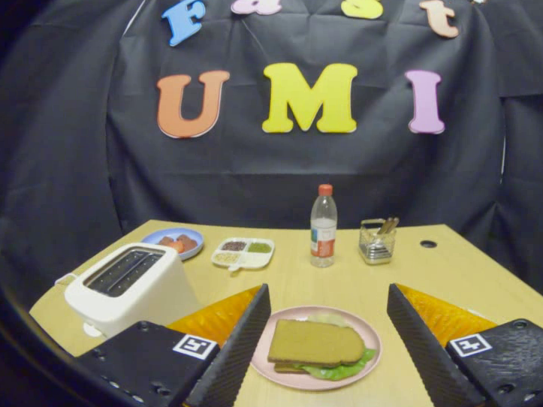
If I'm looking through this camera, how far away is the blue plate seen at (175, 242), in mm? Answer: 685 mm
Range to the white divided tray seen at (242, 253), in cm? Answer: 66 cm
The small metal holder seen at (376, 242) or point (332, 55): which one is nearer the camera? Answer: the small metal holder seen at (376, 242)
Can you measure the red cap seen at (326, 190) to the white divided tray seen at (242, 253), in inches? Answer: 12 in
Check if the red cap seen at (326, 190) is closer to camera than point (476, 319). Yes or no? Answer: no
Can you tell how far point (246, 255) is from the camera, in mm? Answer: 643 mm
